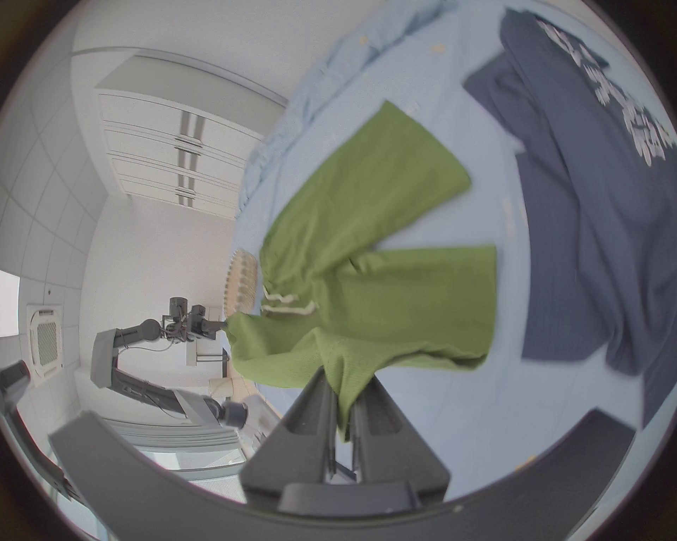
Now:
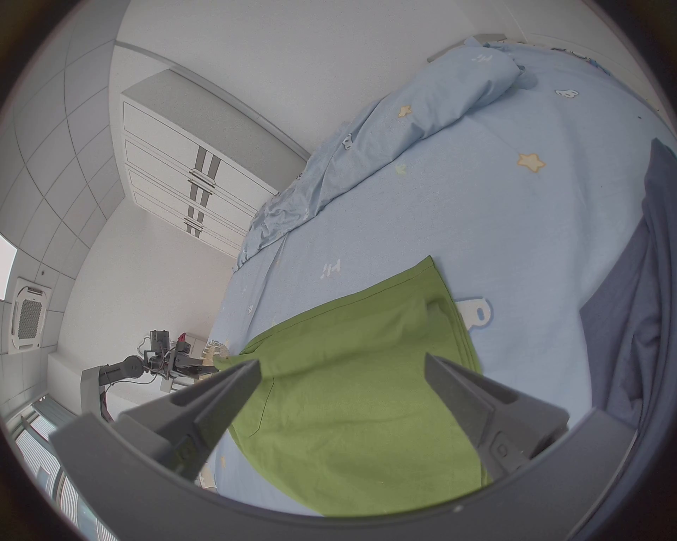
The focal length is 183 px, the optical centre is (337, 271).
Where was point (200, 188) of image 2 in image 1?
[187, 152]
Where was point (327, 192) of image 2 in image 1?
[315, 105]
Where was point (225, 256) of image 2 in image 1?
[221, 219]
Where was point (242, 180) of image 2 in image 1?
[229, 133]
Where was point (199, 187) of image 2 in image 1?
[186, 151]
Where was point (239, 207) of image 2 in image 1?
[229, 162]
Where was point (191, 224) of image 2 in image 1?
[183, 194]
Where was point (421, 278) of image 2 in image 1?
[382, 109]
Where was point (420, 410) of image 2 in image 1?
[394, 150]
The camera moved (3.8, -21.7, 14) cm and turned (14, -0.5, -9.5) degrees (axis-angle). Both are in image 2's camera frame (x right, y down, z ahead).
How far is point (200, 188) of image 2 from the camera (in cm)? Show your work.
Same point in image 1: (187, 152)
Lens distortion: too large to triangulate
Depth ~ 123.2 cm
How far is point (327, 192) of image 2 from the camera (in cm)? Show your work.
Same point in image 1: (315, 105)
Lens distortion: too large to triangulate
Depth ~ 46.4 cm
